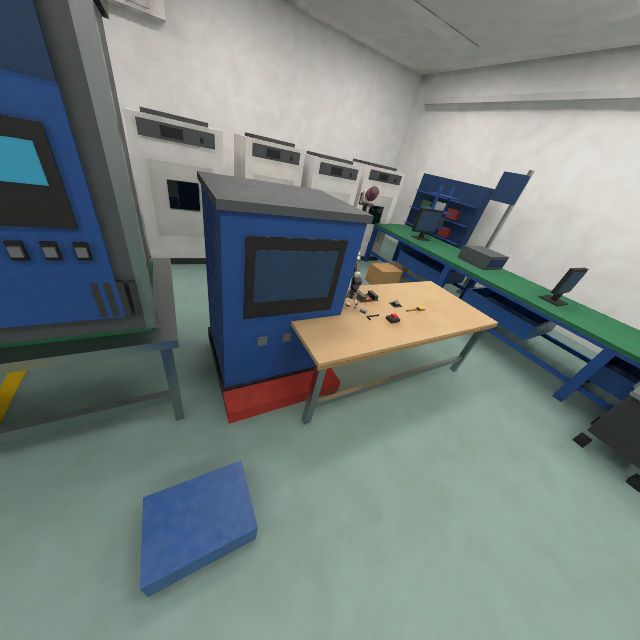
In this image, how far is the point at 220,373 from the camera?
2116mm

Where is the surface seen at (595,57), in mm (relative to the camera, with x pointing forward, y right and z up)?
(3887, 4325, 4121)

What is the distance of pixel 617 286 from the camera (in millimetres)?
3965

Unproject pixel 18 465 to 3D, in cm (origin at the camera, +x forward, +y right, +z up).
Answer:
(149.0, -181.4, -87.5)

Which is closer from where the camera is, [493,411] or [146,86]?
[493,411]

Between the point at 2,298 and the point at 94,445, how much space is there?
110.5 centimetres

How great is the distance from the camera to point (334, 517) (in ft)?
5.207

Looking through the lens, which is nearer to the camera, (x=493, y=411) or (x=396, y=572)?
(x=396, y=572)

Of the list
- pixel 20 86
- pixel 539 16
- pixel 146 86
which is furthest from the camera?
pixel 146 86

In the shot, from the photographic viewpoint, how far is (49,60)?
78.9 cm

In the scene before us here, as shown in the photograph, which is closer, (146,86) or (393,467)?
(393,467)

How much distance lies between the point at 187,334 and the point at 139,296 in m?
1.444

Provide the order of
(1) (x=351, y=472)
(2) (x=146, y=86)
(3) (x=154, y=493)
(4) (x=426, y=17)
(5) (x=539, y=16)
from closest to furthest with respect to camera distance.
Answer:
1. (3) (x=154, y=493)
2. (1) (x=351, y=472)
3. (5) (x=539, y=16)
4. (4) (x=426, y=17)
5. (2) (x=146, y=86)

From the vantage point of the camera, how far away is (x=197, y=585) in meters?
1.242

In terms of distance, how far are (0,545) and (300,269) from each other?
2098 millimetres

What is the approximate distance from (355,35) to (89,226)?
23.465 feet

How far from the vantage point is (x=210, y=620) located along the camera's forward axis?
3.812 ft

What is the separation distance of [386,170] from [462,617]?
5.672m

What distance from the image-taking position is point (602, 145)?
3.930 metres

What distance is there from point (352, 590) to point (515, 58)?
795.0cm

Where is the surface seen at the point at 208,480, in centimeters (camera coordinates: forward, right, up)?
(146.3, -65.9, -94.8)

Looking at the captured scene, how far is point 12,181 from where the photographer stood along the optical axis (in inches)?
34.99

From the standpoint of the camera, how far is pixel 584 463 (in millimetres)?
2313
